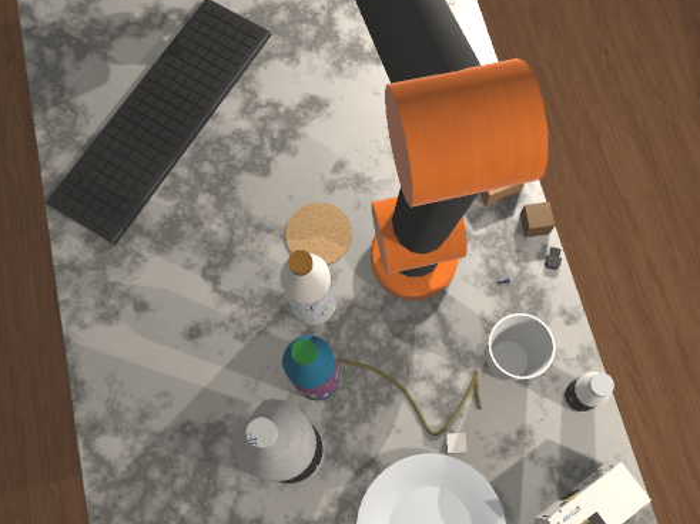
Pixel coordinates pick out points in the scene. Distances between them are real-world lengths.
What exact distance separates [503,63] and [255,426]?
1.400ft

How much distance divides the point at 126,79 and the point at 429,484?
0.806 m

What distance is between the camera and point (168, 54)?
1242 millimetres

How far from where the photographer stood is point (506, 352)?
3.558ft

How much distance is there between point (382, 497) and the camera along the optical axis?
40.18 inches

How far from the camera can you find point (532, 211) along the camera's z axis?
3.652 ft

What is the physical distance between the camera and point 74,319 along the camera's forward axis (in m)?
1.127

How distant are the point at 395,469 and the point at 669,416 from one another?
1120mm

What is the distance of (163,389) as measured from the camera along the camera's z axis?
1090mm

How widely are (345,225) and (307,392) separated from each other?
11.11 inches

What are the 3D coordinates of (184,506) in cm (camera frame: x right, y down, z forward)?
(-22.9, 33.8, 103.9)

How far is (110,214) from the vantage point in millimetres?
1159

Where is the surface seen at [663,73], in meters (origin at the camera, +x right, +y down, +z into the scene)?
(0.913, -0.550, 2.154)

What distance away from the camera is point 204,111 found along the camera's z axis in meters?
1.211

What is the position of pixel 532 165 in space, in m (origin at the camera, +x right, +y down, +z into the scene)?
(0.143, -0.075, 0.583)

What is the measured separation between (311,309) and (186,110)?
0.416 metres

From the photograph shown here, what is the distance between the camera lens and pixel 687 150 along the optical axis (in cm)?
207.7
